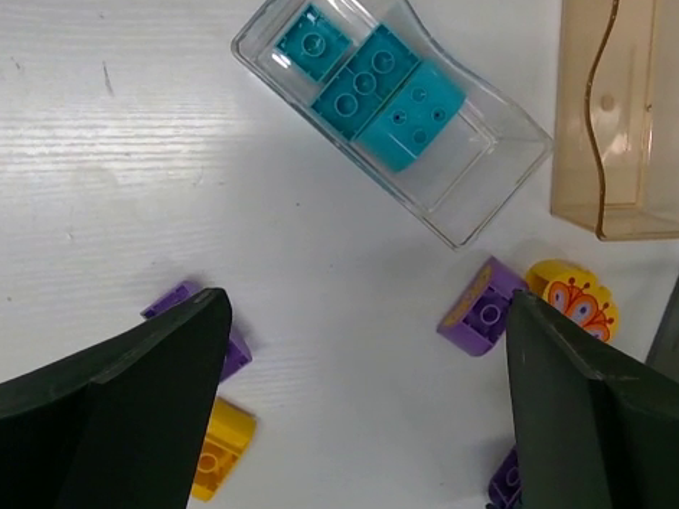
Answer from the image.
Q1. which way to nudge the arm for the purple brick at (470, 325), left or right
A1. right

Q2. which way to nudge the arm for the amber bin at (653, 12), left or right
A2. right

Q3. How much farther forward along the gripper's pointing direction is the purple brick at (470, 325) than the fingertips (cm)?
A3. roughly 11.1 cm

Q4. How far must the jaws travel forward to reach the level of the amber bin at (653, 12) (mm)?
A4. roughly 269 mm

